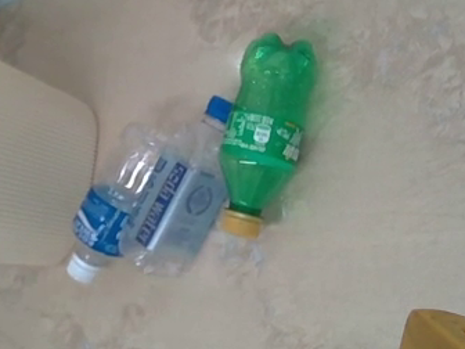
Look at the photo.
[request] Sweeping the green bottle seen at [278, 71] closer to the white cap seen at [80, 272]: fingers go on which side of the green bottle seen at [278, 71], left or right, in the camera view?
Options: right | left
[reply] right
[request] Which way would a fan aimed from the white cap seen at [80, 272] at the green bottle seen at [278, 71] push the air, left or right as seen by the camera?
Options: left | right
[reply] right
